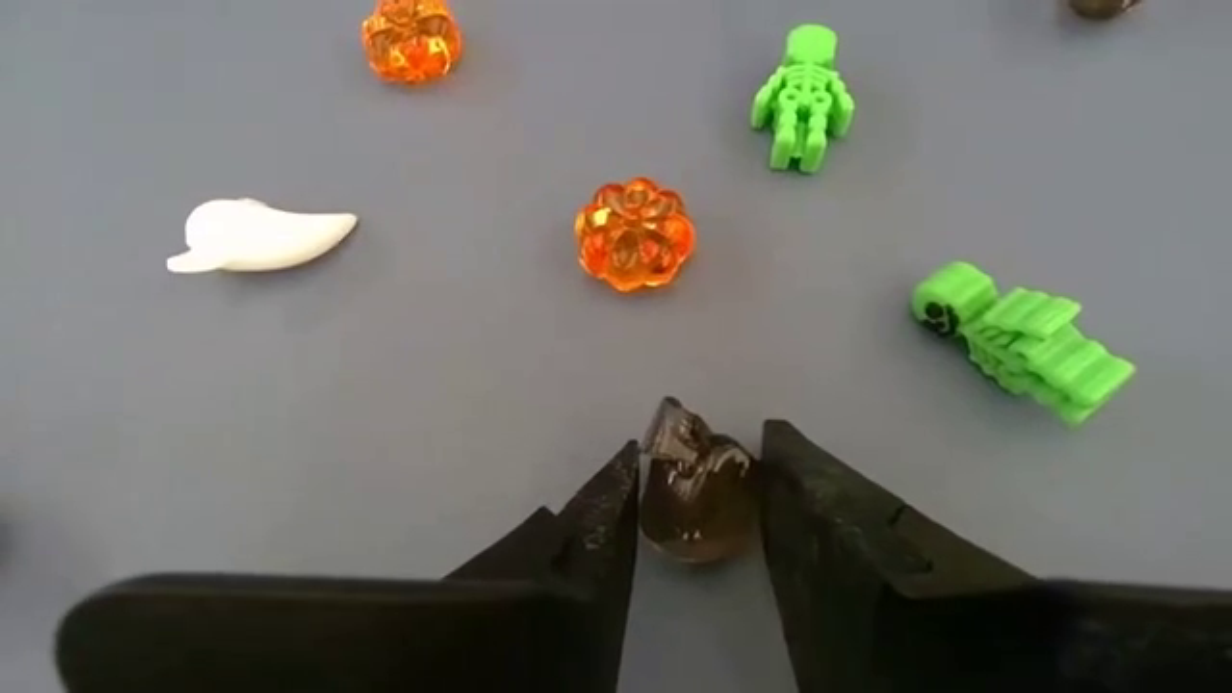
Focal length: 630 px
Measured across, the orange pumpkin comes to 0.023 meters.
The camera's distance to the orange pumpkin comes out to 0.122 meters.
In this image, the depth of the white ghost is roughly 0.128 meters.
